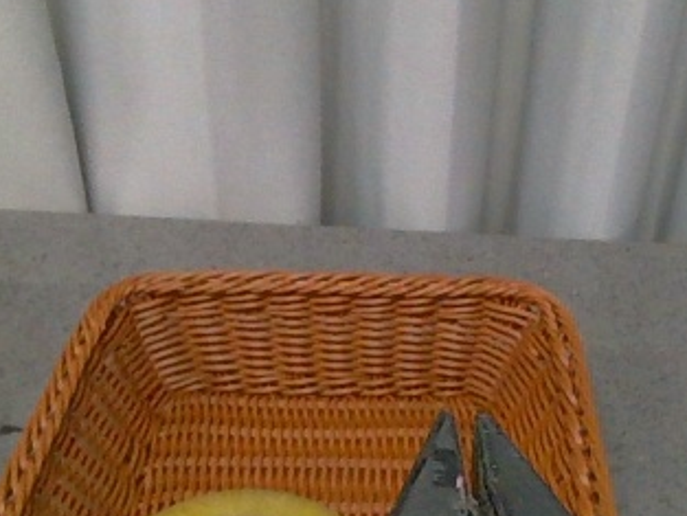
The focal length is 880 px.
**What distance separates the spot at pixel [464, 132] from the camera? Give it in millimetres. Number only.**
598

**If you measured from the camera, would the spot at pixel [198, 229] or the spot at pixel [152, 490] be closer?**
spot at pixel [152, 490]

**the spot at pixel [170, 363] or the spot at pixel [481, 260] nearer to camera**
spot at pixel [170, 363]

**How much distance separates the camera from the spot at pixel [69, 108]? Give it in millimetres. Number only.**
615

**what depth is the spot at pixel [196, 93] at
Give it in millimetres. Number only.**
579

